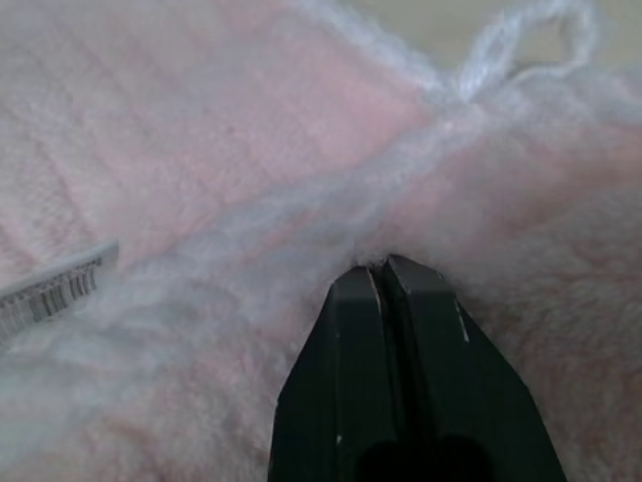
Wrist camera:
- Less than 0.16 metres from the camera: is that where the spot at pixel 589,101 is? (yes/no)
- yes
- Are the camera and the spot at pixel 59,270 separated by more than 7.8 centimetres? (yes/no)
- yes
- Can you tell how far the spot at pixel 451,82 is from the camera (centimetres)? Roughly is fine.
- 11 centimetres
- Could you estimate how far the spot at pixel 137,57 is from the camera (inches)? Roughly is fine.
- 5 inches
